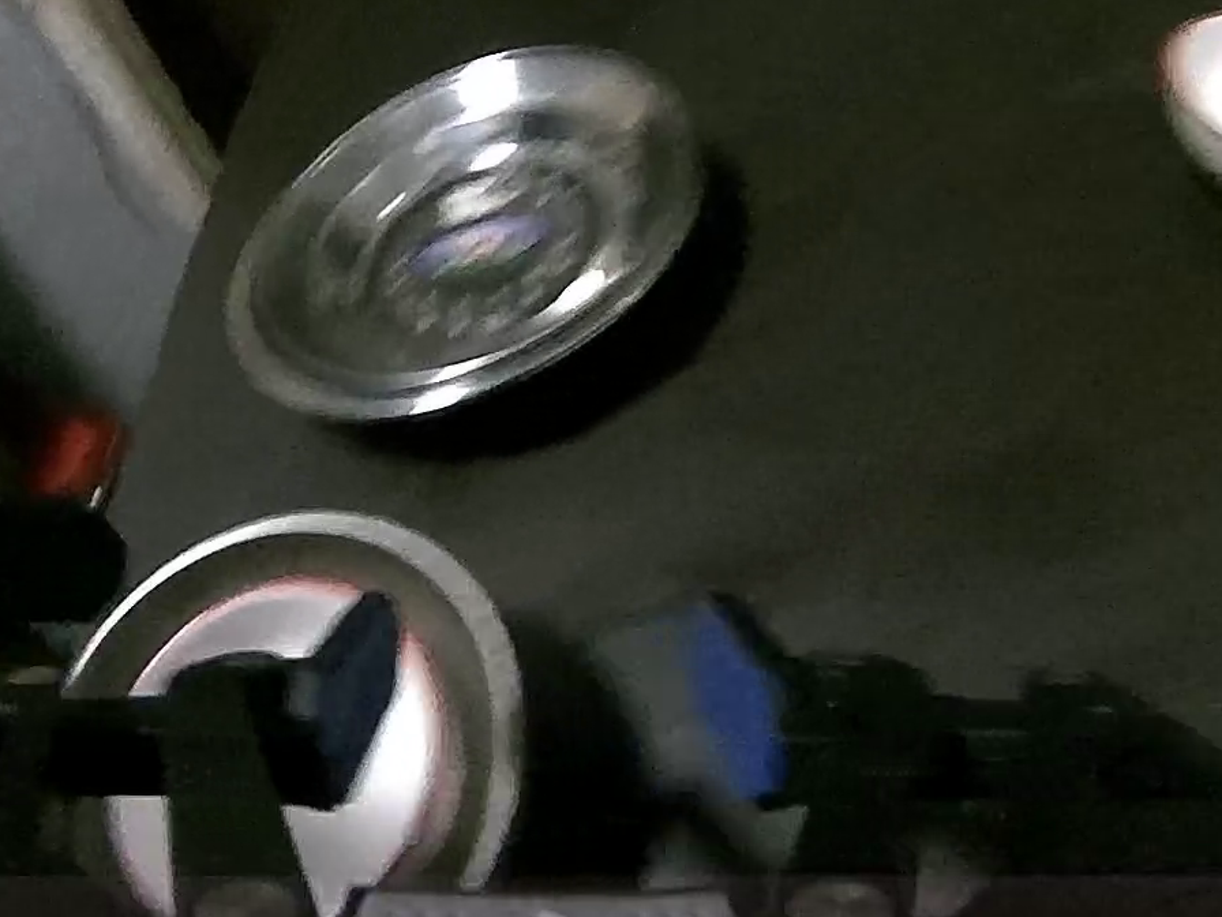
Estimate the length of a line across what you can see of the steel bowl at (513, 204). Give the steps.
Actual span ≈ 17.1 cm
Opposite edges: (239, 357), (685, 115)
Span in pixels = √((685 − 239)² + (357 − 115)²) = 507 px
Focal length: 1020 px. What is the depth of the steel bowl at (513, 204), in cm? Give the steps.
Depth = focal length × actual span / span in pixels = 1020 × 17.1 / 507 = 34.4 cm
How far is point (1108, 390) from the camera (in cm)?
25.8
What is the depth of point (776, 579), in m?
0.257
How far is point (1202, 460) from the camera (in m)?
0.234
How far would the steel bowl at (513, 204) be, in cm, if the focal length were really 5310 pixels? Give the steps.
Depth = focal length × actual span / span in pixels = 5310 × 17.1 / 507 = 179.1 cm
